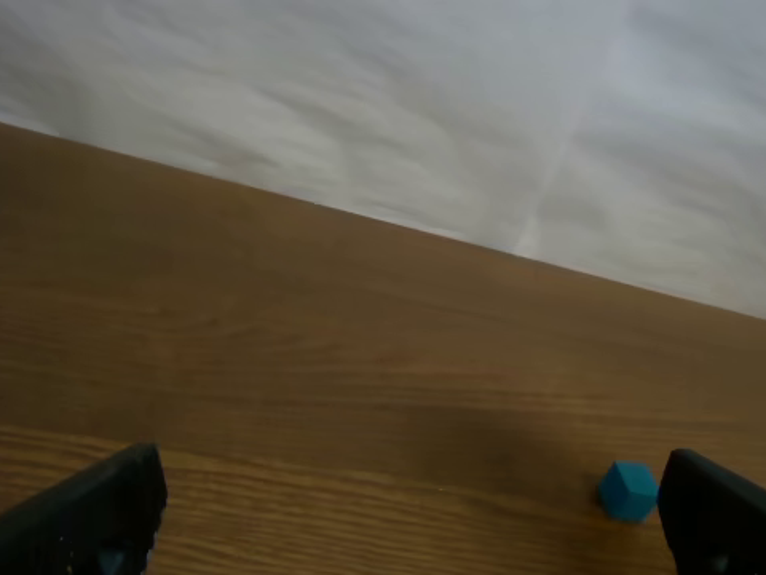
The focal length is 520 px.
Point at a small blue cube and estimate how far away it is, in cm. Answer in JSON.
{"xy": [627, 484], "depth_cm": 33.6}
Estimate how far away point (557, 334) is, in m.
0.532
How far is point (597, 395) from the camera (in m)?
0.460
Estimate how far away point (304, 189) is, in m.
0.615
